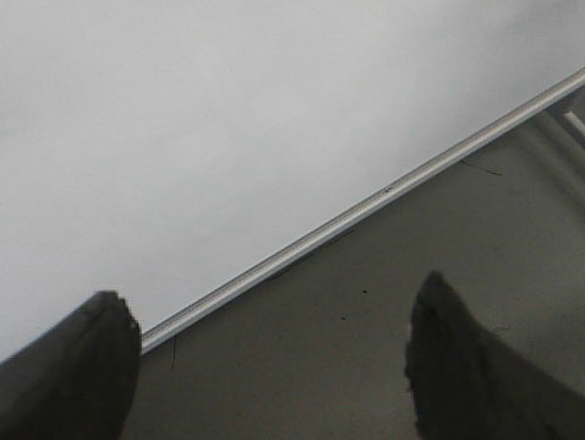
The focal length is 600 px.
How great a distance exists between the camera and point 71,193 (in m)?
0.375

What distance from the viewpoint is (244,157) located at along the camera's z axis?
0.425m

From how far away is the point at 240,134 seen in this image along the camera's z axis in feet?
1.356

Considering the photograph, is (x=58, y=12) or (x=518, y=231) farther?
(x=518, y=231)

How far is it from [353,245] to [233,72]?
84.8 centimetres

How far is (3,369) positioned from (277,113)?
0.349 m

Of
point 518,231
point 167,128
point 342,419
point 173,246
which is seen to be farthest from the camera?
point 518,231

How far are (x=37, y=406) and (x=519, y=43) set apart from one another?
19.87 inches

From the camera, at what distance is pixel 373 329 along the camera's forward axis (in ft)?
3.768

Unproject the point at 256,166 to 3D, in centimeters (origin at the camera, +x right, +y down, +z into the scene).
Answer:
(-2.6, -3.9, 43.4)

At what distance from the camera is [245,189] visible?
17.33 inches

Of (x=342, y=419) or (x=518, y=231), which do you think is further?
(x=518, y=231)

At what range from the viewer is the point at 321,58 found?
41.4 centimetres

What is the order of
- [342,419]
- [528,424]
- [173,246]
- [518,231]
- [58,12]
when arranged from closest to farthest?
[528,424] → [58,12] → [173,246] → [342,419] → [518,231]

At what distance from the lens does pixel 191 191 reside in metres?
0.418

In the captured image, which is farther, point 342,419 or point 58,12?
point 342,419

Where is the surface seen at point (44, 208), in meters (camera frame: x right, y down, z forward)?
(-0.155, -0.007, 0.372)

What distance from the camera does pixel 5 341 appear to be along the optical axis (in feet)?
1.339

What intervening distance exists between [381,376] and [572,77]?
0.703 m

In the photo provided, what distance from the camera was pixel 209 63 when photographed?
1.234ft

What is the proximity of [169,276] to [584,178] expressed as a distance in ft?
3.555

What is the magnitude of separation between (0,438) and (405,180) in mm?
470

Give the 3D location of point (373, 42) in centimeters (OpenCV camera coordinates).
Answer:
(5.8, -12.7, 42.9)
